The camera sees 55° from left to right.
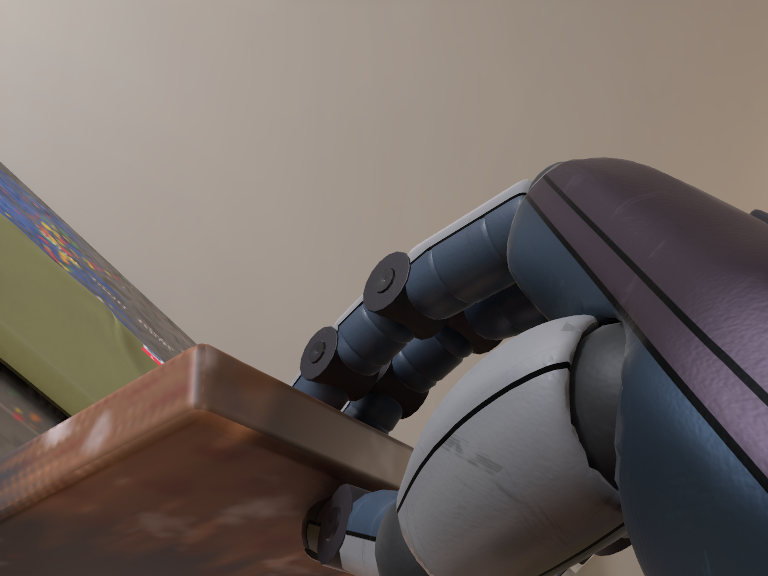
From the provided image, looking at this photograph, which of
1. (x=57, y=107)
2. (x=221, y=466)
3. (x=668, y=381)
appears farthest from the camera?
(x=57, y=107)

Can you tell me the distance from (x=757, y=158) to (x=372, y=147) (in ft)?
2.52

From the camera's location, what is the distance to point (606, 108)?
1.31 m

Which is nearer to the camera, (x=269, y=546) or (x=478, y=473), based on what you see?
(x=478, y=473)

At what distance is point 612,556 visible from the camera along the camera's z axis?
1.52m

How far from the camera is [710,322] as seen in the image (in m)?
0.07

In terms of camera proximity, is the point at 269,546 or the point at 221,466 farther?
the point at 269,546

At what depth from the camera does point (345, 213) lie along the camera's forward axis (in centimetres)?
121.7

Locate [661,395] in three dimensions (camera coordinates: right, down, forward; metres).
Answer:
(0.025, 0.010, 0.065)

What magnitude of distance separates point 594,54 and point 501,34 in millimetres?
180

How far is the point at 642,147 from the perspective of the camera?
1.34 meters

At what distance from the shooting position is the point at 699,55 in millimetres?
1336

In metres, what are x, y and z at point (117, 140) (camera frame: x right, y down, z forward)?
(-0.400, -0.222, 1.100)

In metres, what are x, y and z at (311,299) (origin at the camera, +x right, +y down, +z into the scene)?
(-0.122, 0.019, 1.231)

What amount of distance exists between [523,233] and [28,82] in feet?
3.68

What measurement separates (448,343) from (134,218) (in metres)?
1.06

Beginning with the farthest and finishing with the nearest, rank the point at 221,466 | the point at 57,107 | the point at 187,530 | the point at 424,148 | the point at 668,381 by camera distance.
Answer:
the point at 424,148
the point at 57,107
the point at 187,530
the point at 221,466
the point at 668,381

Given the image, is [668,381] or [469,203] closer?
[668,381]

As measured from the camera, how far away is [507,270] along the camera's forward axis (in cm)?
12.6

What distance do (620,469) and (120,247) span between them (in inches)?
45.21

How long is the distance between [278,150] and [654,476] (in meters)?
1.14

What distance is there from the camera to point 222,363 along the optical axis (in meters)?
0.12

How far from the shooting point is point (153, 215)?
1136mm
